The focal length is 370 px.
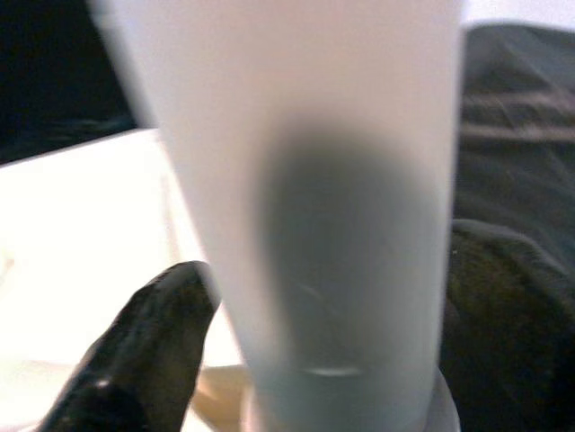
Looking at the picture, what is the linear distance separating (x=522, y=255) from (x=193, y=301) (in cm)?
6.7

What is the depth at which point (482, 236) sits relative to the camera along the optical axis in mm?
76

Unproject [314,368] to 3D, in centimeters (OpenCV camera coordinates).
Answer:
(0.5, 2.7, 6.4)

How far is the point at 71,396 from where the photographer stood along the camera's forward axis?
5.6cm

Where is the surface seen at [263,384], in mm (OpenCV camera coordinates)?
(-5, 34, 71)

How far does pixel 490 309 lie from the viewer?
2.99 inches

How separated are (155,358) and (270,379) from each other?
22mm

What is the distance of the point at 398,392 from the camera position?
2.63 inches

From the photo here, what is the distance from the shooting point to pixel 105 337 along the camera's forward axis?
0.214 feet

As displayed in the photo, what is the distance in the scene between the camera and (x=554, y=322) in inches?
2.41

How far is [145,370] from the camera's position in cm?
6.6

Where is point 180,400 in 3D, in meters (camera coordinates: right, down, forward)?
(-0.023, 0.041, 0.078)

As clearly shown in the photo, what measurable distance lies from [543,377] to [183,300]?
0.066 metres

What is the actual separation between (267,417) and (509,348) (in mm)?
48

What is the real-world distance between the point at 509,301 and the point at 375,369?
0.031 meters

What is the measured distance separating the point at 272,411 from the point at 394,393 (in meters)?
0.023

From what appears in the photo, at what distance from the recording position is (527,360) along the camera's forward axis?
0.064 metres

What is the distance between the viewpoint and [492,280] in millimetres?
75
